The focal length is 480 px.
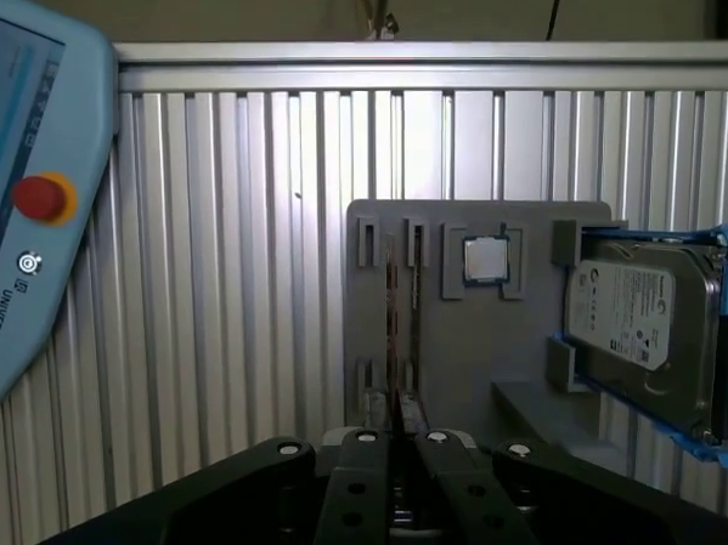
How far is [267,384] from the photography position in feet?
1.261

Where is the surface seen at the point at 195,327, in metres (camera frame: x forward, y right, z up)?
(0.379, -0.134, -0.043)

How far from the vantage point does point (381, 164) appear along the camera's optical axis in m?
0.370

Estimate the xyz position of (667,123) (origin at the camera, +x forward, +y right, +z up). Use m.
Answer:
(0.373, 0.236, 0.116)

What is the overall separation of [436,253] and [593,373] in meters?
0.138

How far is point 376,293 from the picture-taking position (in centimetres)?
37.2

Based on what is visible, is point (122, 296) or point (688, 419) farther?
point (122, 296)

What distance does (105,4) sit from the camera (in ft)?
3.474

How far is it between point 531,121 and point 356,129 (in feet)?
0.442

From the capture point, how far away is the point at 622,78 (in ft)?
1.210

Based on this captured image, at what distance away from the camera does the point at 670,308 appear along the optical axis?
0.258 metres

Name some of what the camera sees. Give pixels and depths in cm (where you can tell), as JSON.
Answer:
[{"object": "ram", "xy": [394, 325]}, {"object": "teach pendant", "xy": [13, 180], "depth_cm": 33.2}, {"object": "grey parts fixture", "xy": [525, 375], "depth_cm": 38.2}]

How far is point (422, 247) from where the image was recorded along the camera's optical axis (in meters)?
0.347

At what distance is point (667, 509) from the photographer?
87 mm

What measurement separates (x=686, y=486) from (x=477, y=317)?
235 mm

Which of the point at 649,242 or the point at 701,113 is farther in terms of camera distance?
the point at 701,113

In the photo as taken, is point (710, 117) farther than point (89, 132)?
Yes

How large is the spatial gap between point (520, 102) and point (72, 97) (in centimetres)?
32.5
